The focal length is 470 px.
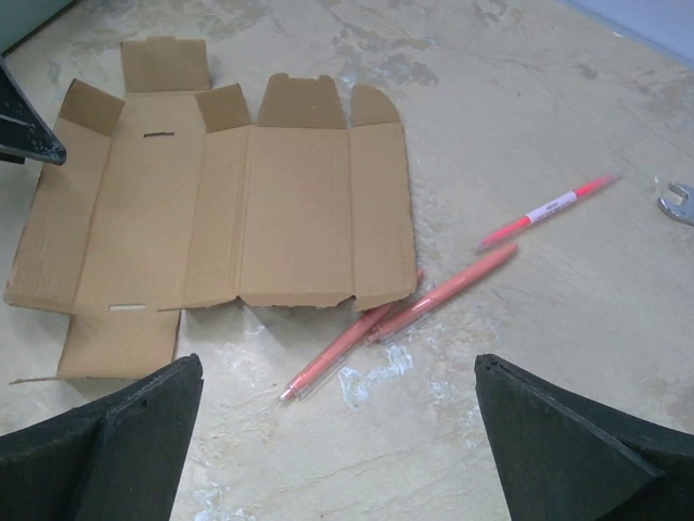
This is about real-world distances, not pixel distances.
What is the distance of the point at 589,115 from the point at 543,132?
5.1 centimetres

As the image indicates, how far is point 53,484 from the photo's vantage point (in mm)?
71

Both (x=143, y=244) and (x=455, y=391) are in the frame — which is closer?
(x=455, y=391)

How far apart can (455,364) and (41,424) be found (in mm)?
296

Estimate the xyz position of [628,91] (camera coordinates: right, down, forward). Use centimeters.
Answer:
(27.3, -16.4, 45.7)

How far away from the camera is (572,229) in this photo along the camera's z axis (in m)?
0.392

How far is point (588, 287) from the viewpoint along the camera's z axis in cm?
36.9

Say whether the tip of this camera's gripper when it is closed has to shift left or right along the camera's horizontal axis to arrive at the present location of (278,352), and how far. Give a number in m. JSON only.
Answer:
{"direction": "left", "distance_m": 0.050}

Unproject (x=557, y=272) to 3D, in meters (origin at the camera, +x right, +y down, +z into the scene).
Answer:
(0.168, 0.010, 0.375)

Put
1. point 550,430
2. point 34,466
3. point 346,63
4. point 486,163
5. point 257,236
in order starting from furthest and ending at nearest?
point 346,63 > point 486,163 > point 257,236 > point 550,430 > point 34,466

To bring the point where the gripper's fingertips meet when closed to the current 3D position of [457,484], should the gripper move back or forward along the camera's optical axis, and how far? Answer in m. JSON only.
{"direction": "forward", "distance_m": 0.162}

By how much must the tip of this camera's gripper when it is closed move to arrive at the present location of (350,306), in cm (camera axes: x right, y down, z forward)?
(0.5, 0.8, 22.1)

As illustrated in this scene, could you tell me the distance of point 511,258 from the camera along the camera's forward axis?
1.253 feet

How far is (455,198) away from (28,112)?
34.8cm

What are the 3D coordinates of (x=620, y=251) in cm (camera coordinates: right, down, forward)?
(22.2, -0.7, 38.1)

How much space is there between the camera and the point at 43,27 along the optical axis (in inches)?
21.08

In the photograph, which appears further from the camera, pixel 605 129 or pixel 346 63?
pixel 346 63

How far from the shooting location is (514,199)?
407 millimetres

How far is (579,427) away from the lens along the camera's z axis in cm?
8.4

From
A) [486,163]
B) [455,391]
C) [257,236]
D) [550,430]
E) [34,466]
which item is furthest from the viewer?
[486,163]

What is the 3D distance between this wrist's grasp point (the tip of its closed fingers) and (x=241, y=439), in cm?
21.7

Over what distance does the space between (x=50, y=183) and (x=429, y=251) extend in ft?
1.071

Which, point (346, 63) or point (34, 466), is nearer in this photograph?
point (34, 466)

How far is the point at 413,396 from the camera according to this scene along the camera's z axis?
33.7cm

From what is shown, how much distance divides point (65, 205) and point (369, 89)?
297 millimetres

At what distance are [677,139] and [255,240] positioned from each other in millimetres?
392

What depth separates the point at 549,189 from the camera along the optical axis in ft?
1.347
